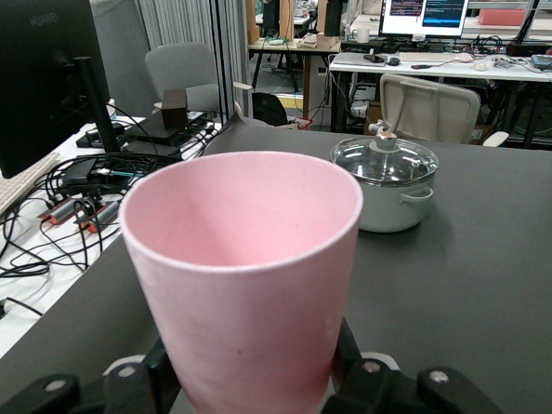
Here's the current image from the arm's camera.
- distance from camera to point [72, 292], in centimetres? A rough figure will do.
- Approx. 68 centimetres
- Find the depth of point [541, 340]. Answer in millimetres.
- Approx. 572 millimetres
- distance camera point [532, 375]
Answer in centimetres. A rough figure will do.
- Approx. 52 centimetres
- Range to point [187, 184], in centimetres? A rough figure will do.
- Approx. 14 centimetres
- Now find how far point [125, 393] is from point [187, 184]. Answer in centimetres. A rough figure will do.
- Approx. 7 centimetres
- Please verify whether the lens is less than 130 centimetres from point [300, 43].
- No
